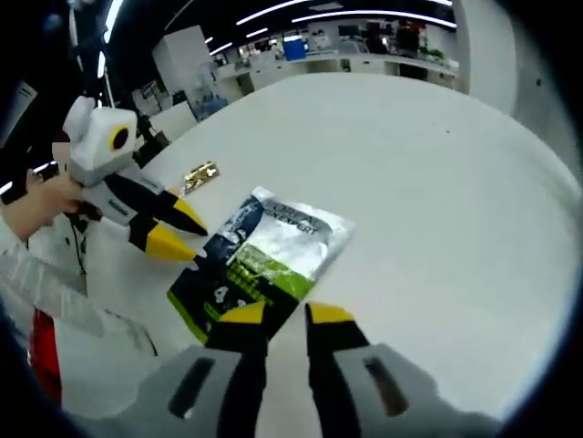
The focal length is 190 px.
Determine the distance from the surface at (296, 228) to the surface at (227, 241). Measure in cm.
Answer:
Approx. 6.9 cm.
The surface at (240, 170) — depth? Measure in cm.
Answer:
Approx. 26.5 cm.
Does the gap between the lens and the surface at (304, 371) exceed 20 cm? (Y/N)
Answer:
N.
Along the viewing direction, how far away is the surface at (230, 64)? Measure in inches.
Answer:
Approx. 98.6 in.
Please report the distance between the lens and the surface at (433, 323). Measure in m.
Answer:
Approx. 0.089 m.
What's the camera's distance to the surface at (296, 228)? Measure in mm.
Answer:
Approx. 172 mm.
